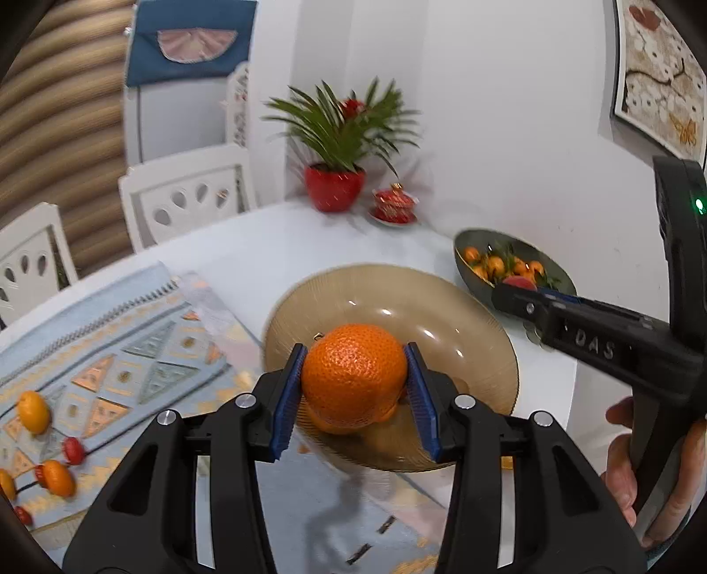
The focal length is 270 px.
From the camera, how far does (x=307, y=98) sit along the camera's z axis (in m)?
0.563

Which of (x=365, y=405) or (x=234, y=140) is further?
(x=234, y=140)

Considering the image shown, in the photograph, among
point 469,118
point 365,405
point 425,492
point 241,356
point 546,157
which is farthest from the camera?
point 469,118

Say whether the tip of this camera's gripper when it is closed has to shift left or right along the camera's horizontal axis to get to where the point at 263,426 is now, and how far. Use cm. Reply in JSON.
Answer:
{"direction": "left", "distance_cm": 2.6}

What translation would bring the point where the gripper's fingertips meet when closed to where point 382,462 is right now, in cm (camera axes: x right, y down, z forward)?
(2.5, 12.5, 7.3)

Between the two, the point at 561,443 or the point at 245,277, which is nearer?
the point at 561,443

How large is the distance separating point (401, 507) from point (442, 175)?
0.647 m

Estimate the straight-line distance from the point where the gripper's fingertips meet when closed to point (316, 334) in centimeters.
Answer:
19.9

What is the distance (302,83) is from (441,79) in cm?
34.9

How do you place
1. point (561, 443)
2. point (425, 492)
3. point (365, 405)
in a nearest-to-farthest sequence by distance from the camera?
point (561, 443) → point (365, 405) → point (425, 492)

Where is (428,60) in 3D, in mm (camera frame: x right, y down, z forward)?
(179, -534, 473)

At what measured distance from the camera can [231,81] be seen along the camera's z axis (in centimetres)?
61.8

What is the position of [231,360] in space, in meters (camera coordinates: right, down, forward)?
(-0.140, 0.089, 0.283)

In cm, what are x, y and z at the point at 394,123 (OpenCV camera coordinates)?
(10.7, -41.3, 61.7)

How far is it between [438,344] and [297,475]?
0.780 ft

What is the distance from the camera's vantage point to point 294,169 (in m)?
0.698

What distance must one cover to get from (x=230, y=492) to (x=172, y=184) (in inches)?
27.90

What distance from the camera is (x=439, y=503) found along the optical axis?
188mm

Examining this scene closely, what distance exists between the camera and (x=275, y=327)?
269mm

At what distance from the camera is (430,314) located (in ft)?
1.189

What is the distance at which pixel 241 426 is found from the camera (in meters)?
0.065

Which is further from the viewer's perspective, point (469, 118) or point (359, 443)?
point (469, 118)

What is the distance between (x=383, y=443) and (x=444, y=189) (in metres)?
0.577

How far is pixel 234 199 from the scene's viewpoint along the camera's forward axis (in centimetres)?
68.2

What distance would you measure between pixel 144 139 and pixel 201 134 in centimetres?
25.1

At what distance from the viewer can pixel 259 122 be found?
0.671 metres

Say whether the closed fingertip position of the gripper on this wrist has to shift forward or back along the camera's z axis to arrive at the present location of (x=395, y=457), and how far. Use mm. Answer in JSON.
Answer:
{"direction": "forward", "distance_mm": 86}
